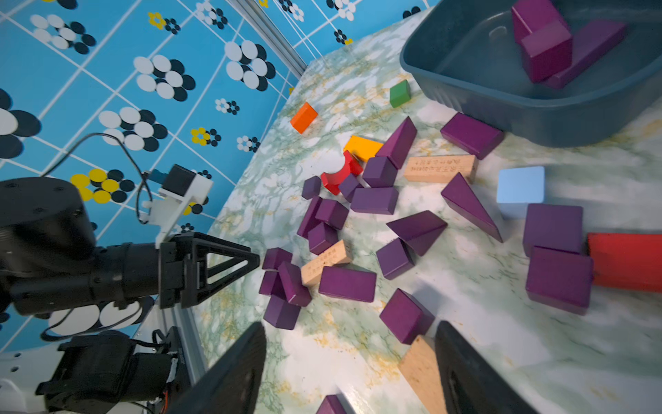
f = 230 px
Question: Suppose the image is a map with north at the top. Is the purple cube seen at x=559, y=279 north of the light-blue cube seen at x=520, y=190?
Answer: no

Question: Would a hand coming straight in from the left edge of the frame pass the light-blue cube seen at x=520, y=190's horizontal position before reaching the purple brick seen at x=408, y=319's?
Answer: no

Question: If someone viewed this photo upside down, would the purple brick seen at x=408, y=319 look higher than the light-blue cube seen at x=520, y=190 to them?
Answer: yes

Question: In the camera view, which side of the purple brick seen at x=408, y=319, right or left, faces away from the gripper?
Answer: right

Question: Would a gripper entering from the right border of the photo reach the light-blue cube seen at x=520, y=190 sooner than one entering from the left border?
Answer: yes

